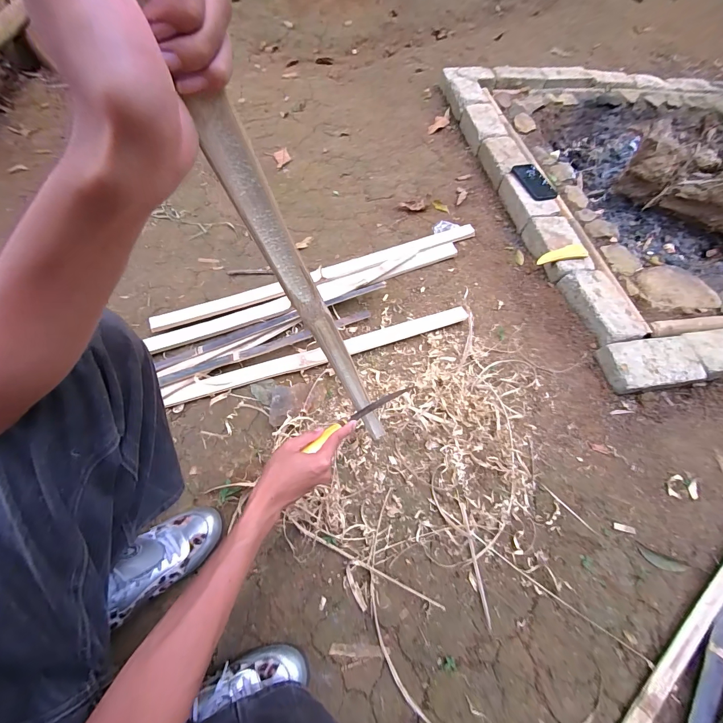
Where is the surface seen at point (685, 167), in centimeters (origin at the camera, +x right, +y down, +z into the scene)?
(100.0, -59.9, 105.4)

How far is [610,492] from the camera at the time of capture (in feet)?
2.137

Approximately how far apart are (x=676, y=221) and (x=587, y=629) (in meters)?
1.325

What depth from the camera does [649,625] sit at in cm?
54.9

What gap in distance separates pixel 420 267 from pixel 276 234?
0.738 meters

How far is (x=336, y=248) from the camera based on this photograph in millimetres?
975

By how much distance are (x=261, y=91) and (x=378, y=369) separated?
1.395 m

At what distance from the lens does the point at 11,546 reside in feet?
0.999

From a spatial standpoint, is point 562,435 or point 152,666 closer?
point 152,666

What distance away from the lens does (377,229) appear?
1026 mm

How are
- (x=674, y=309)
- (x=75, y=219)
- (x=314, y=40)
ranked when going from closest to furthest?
(x=75, y=219), (x=674, y=309), (x=314, y=40)

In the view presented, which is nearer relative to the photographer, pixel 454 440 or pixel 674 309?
pixel 454 440

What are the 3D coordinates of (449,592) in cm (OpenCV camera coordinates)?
(14.4, 37.9, 55.8)

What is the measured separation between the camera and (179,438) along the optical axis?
681 millimetres

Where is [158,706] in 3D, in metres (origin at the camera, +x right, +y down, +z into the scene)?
(-0.170, 0.289, 0.285)

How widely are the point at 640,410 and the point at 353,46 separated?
83.50 inches

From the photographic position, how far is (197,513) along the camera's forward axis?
0.580m

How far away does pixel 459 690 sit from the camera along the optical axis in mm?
497

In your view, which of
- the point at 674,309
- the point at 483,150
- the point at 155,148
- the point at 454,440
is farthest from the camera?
the point at 483,150

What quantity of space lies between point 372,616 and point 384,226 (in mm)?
952

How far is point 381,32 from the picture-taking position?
1842 mm

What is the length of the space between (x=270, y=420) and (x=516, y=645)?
1.809 ft

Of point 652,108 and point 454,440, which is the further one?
point 652,108
